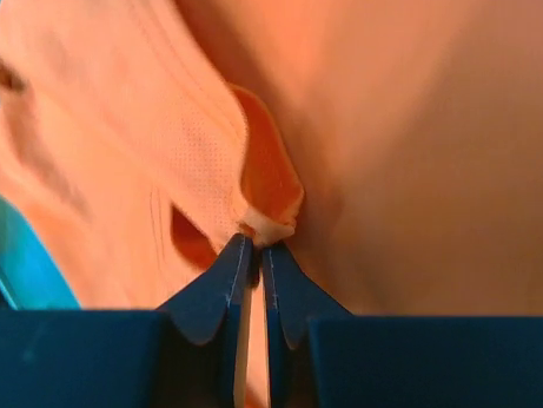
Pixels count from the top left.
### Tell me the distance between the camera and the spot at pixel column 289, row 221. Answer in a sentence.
The spot at pixel column 289, row 221 sits about 5.3 inches away.

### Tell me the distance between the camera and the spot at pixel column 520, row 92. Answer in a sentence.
The spot at pixel column 520, row 92 sits about 3.8 inches away.

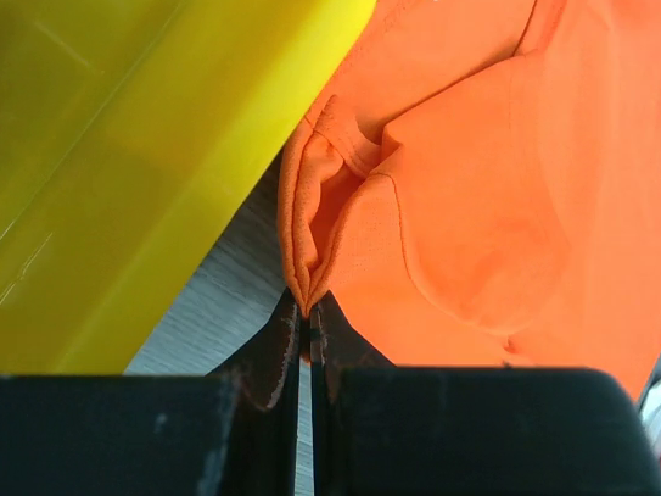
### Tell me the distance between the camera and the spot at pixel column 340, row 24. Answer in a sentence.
The spot at pixel column 340, row 24 sits about 3.6 inches away.

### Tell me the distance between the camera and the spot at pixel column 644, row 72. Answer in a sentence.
The spot at pixel column 644, row 72 sits about 12.5 inches away.

